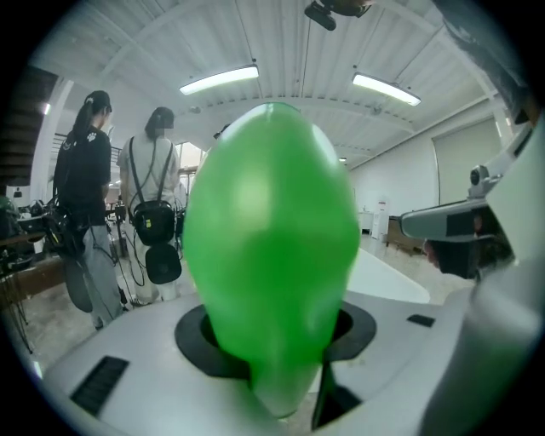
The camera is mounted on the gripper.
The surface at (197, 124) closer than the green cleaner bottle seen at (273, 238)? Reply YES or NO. NO
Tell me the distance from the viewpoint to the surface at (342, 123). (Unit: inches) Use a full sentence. Looking through the camera, the surface at (342, 123) is about 97.4 in away.
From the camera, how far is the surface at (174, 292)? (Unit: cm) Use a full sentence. The surface at (174, 292) appears at a camera distance of 77.9 cm.
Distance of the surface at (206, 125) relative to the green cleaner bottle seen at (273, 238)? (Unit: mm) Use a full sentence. Measured point to point, the green cleaner bottle seen at (273, 238) and the surface at (206, 125) are 3827 mm apart.
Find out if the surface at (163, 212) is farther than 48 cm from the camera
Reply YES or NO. YES
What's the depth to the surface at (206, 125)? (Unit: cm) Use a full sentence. Seen from the camera, the surface at (206, 125) lies at a depth of 255.5 cm.
